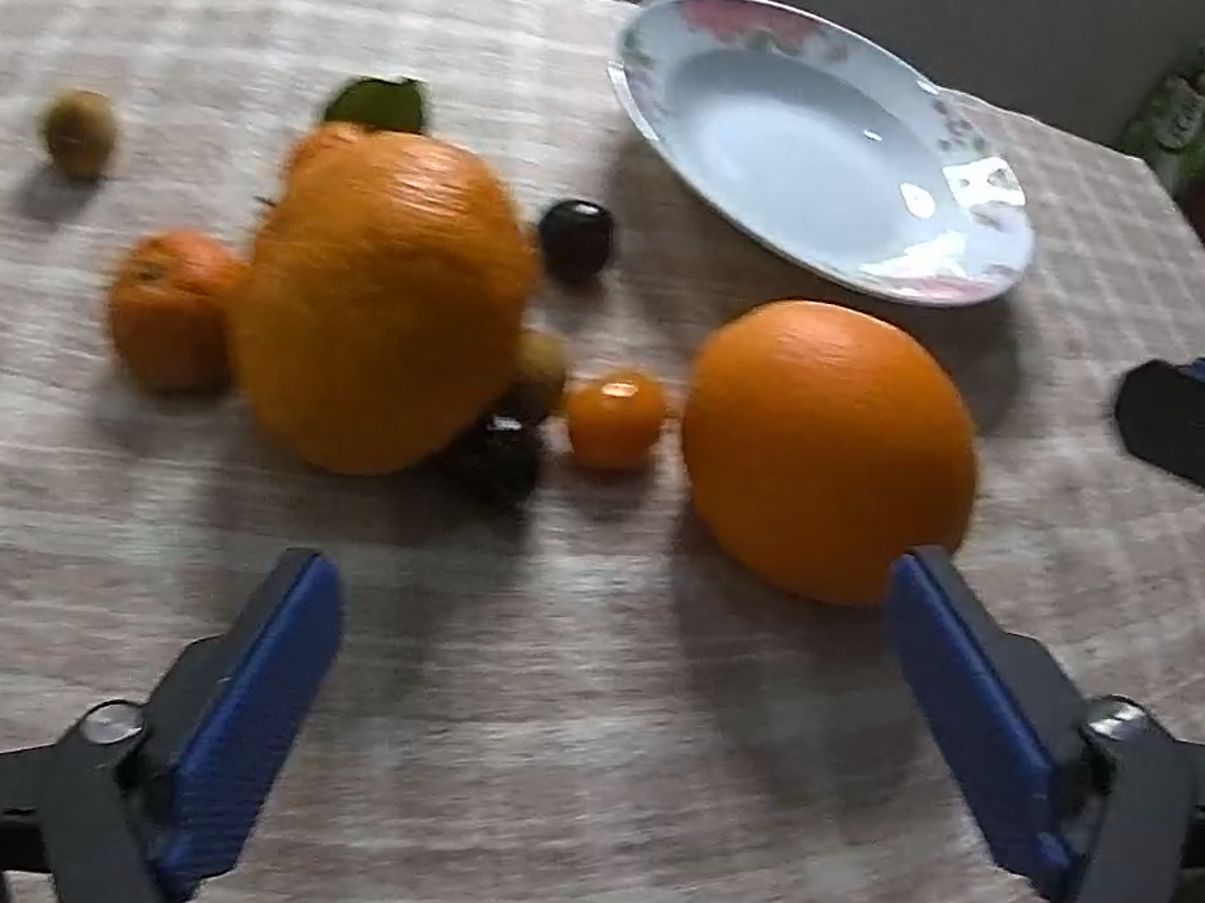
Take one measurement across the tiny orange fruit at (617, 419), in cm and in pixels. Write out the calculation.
Physical span ≈ 2.5 cm
Endpoints: (617, 371), (617, 474)
Span in pixels = 474 - 371 = 103 px
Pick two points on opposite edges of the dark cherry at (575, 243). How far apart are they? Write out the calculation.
Physical span ≈ 2.6 cm
Endpoints: (575, 198), (575, 289)
Span in pixels = 289 - 198 = 91 px
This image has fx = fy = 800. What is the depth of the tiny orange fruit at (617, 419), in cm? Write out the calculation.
Distance from the camera = focal length * physical span / span in pixels = 800 * 2.5 / 103 = 19.4 cm
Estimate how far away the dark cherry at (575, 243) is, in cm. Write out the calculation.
Distance from the camera = focal length * physical span / span in pixels = 800 * 2.6 / 91 = 22.9 cm
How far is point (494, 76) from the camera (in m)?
0.299
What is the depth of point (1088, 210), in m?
0.396
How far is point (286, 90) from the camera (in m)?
0.258
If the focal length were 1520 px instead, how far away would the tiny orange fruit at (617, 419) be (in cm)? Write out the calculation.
Distance from the camera = focal length * physical span / span in pixels = 1520 * 2.5 / 103 = 36.9 cm
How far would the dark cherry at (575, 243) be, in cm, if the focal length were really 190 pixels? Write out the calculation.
Distance from the camera = focal length * physical span / span in pixels = 190 * 2.6 / 91 = 5.4 cm
